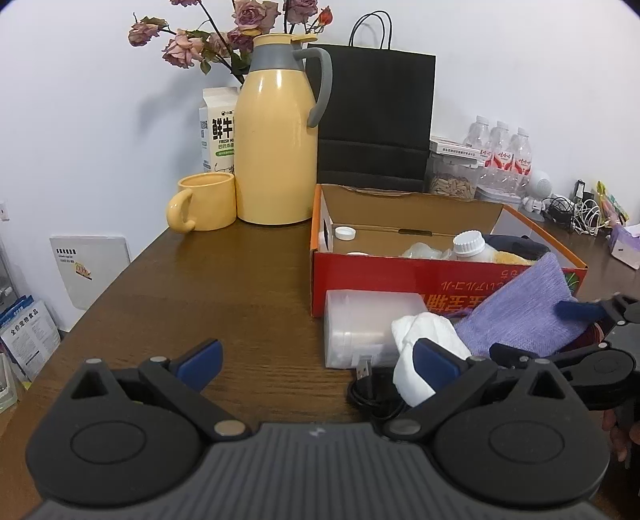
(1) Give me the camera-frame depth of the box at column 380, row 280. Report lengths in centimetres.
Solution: 24.9 centimeters.
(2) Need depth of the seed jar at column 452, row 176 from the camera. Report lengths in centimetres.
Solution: 54.5 centimeters.
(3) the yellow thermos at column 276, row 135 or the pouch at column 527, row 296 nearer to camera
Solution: The pouch.
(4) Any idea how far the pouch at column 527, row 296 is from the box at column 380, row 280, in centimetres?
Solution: 14.7 centimeters.
